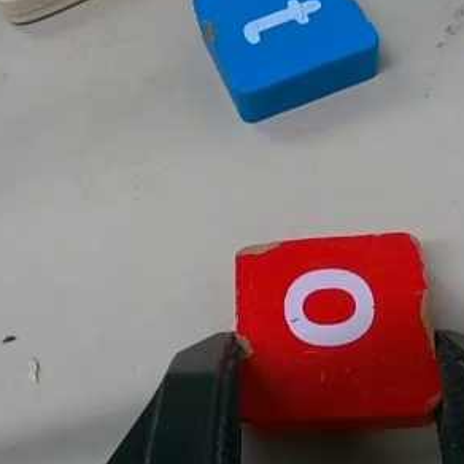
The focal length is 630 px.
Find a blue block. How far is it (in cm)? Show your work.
Location: (288, 35)
Edges: (214, 61), (359, 8)
Size in the image = √((359 − 214)² + (61 − 8)²) = 154 px
True size ≈ 3.0 cm
Distance from the camera = focal length × true size / size in the image = 630 × 3.0 / 154 = 12.3 cm
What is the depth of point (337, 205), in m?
0.115
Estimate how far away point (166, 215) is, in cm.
11.8
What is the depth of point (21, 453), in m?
0.101
